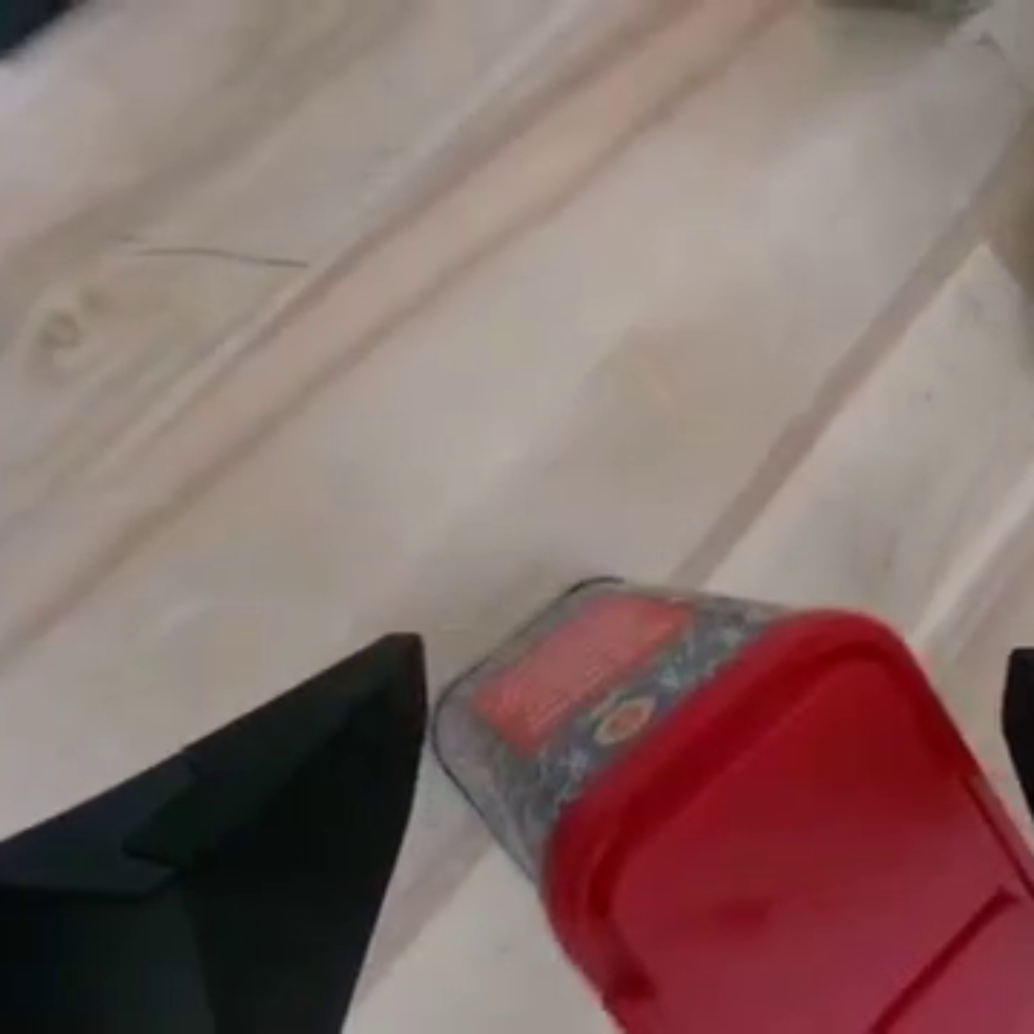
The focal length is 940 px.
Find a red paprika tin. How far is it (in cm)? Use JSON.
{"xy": [702, 748], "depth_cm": 8.8}
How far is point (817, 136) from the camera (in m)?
0.188
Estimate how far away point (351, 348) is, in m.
0.155
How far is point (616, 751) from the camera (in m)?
0.091
